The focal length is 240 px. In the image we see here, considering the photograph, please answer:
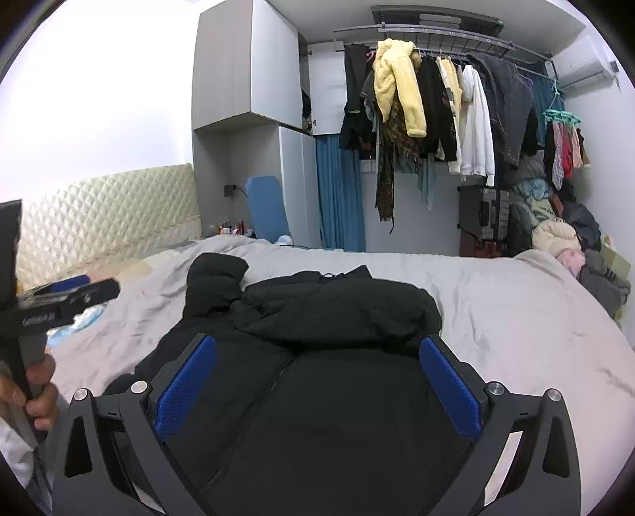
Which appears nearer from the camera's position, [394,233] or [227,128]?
[227,128]

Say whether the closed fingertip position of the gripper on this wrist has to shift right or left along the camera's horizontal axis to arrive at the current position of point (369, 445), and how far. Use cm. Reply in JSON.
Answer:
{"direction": "right", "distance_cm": 6.2}

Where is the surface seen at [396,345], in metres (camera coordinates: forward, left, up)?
(0.377, -0.135, -0.135)

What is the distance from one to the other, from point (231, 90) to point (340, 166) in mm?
1302

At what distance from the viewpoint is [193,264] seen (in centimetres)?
63.7

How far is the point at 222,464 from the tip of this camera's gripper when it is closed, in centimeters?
22.1

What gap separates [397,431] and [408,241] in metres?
2.32

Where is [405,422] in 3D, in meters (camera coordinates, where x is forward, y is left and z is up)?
(0.253, -0.117, -0.204)

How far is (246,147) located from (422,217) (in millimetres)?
1733

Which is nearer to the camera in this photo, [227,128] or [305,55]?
[227,128]

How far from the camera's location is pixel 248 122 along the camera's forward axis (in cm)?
132.0

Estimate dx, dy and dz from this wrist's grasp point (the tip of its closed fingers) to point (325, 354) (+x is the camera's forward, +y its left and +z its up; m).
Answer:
(0.267, -0.016, -0.115)

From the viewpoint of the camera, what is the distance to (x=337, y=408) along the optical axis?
28.2 cm

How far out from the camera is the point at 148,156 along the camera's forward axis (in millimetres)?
1064

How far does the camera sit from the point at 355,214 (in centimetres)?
230.2

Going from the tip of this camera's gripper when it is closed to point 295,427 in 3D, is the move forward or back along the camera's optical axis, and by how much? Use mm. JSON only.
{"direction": "forward", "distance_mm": 120}

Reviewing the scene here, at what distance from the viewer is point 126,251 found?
910 mm

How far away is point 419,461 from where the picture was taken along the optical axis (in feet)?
0.62

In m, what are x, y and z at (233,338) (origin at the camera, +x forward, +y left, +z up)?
(0.449, 0.162, -0.146)

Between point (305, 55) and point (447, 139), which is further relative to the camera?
point (305, 55)

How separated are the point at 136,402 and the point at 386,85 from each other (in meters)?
1.49

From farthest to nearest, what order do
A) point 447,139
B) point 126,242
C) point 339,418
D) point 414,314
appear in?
1. point 447,139
2. point 126,242
3. point 414,314
4. point 339,418

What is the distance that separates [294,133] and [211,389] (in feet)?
5.93

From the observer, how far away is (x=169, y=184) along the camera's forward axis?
1.14m

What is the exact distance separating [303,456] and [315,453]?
0.01 meters

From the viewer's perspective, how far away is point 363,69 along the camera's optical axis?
1129mm

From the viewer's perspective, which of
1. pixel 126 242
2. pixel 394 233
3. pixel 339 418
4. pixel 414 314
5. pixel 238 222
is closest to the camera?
pixel 339 418
